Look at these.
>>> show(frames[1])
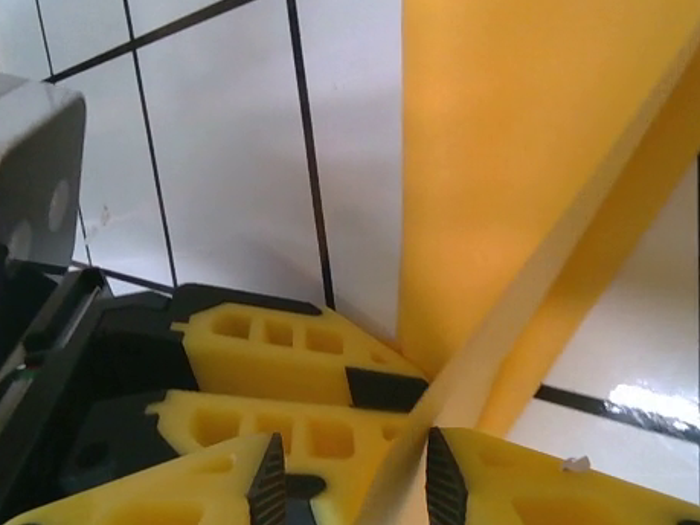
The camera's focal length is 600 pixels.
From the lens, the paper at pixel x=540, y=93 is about 4 inches away.
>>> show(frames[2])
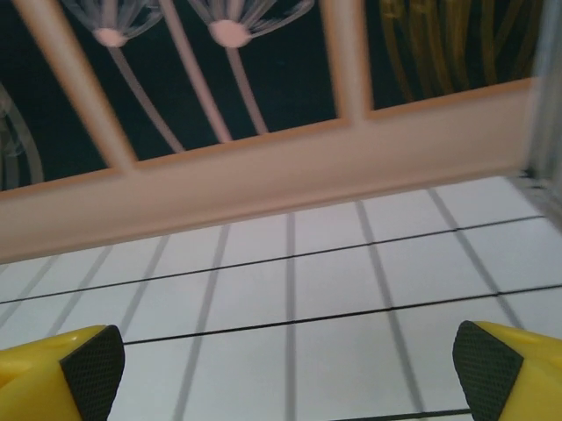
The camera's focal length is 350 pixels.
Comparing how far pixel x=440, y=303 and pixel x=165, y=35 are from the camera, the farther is pixel x=165, y=35.
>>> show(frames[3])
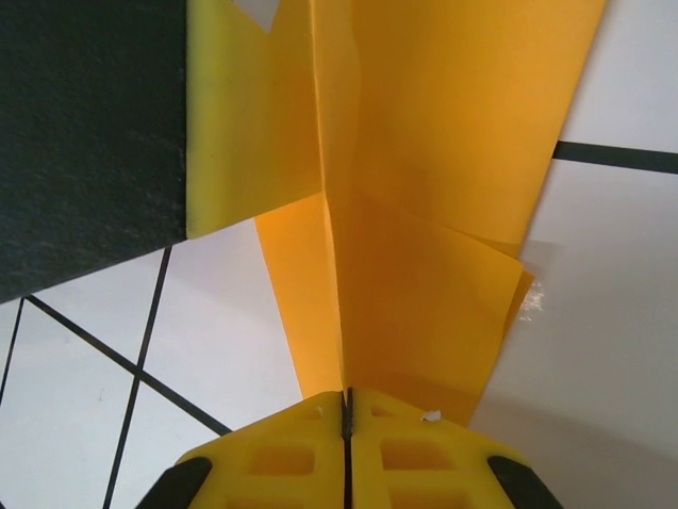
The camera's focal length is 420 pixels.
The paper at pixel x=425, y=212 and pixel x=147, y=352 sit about 5 inches from each other.
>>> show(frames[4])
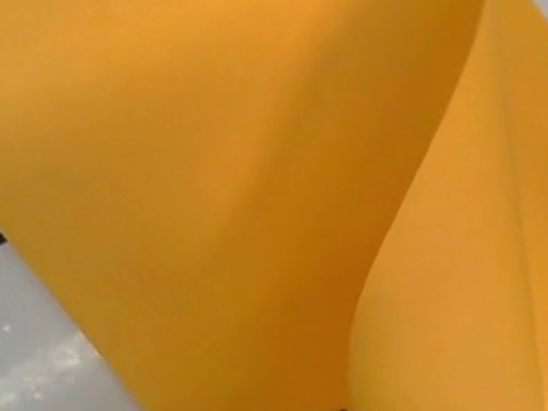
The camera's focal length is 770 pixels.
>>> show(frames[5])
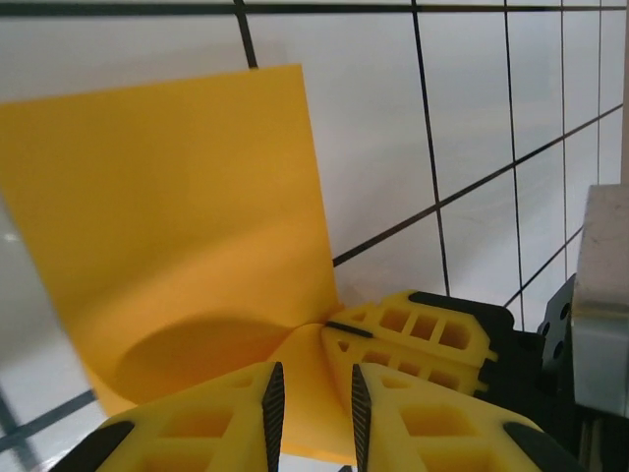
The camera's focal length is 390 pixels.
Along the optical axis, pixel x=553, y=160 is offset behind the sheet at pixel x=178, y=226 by 8 inches.
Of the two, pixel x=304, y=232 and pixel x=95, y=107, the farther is pixel x=304, y=232.
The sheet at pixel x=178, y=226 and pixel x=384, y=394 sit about 3 inches from each other.
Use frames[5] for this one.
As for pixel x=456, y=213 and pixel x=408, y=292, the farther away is pixel x=456, y=213.
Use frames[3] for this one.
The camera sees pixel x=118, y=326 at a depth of 7 inches.
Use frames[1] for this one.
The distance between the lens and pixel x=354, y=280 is 7 inches.
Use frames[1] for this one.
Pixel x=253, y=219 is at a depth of 8 inches.
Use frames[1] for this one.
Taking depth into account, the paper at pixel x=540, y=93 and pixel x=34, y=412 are 5 inches apart.
